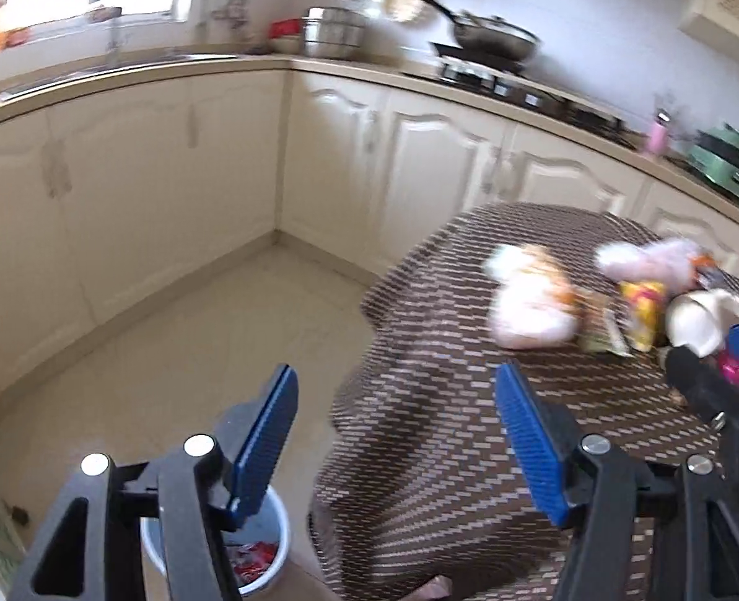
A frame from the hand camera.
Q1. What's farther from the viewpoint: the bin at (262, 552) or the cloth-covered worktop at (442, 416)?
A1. The bin is farther.

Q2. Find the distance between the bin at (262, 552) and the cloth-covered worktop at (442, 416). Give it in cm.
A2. It comes to 62.1 cm.

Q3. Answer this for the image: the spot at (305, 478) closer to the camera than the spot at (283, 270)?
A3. Yes

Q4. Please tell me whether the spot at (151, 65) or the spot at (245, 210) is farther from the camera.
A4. the spot at (245, 210)

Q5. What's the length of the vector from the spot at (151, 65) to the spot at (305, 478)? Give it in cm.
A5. That's roughly 120.7 cm.

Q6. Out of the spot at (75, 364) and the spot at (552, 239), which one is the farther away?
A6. The spot at (75, 364) sits farther back.

